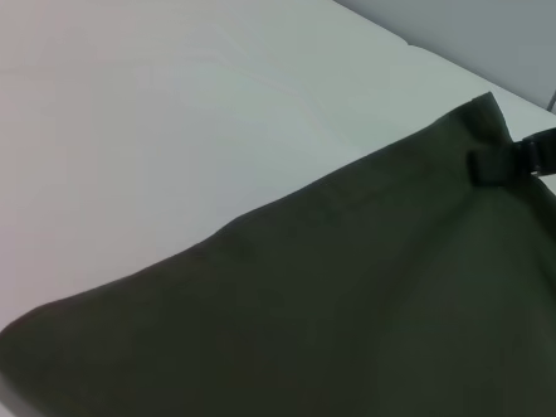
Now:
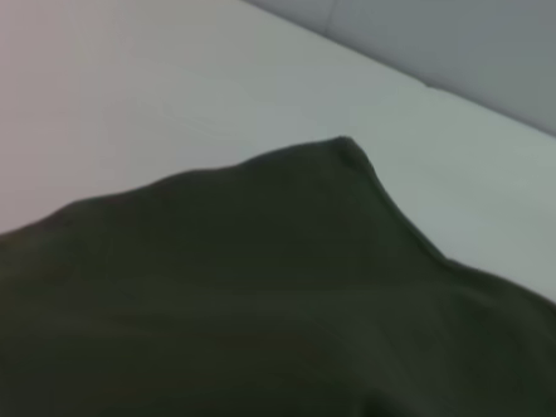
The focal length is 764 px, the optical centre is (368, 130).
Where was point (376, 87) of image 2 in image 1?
[358, 44]
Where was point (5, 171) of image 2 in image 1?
out of view
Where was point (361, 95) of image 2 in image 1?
[343, 53]
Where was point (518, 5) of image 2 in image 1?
out of view
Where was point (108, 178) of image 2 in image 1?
[72, 158]
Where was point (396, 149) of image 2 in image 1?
[385, 121]
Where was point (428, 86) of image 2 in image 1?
[409, 44]
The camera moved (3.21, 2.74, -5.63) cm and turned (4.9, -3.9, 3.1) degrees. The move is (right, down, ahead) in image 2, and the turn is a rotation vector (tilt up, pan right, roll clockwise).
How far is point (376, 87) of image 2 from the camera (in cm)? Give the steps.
Match in image 1: (358, 44)
Lens distortion: small
With the camera's turn undone = (358, 44) rotated by (-4.9, 3.9, -3.1) degrees = (407, 109)
Shift in x = 407 − 376 = 31 px
Pixels from centre = 407 − 368 = 39 px
Depth = (focal length × move right − pixels from centre × move ahead) / shift = (764 × 3.21 − 39 × (-5.63)) / 31 = (2452.44 − (-219.57)) / 31 = 2672.01 / 31 = 86.2 cm
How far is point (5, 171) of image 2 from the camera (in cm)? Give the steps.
Match in image 1: out of view, so can't triangulate
Depth ≈ 42.6 cm
